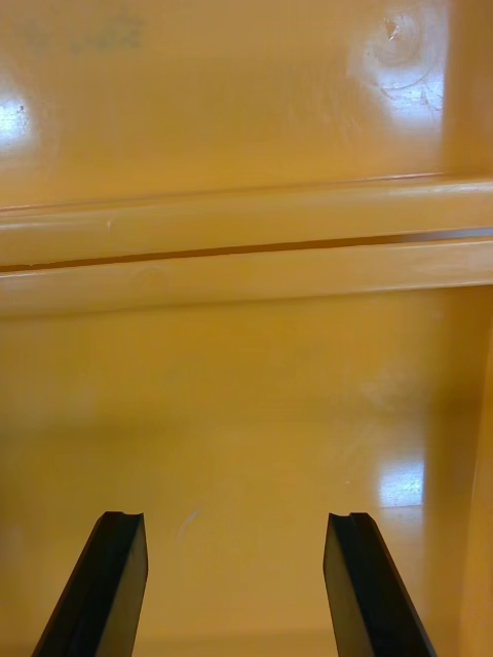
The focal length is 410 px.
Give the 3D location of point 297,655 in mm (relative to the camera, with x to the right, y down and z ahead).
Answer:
(39, 214, 262)

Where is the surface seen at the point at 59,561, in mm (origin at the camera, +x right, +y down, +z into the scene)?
(-107, 139, 240)

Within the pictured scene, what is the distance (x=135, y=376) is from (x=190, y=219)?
4.24 inches

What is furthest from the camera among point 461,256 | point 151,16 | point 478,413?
point 478,413

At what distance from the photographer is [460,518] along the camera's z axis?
23.4 cm

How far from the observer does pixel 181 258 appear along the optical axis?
128mm

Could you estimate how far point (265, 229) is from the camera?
12.5cm

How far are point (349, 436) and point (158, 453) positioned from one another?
4.07 inches

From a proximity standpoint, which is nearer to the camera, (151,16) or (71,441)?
(151,16)

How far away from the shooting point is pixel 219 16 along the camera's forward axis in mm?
164

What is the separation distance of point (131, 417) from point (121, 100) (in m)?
0.151

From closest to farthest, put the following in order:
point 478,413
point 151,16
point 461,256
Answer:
1. point 461,256
2. point 151,16
3. point 478,413

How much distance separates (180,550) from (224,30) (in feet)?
0.872

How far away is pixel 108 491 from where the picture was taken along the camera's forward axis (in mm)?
226

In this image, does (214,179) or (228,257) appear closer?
(228,257)

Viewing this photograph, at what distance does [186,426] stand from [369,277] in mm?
130

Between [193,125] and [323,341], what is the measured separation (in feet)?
0.382

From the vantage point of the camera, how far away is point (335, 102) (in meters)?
0.173

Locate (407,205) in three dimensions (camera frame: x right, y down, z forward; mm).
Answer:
(52, -37, 123)

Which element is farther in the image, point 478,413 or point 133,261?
point 478,413

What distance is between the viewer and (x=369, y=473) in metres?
0.225

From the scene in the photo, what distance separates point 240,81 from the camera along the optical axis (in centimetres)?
17.1

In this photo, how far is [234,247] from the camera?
0.417 feet
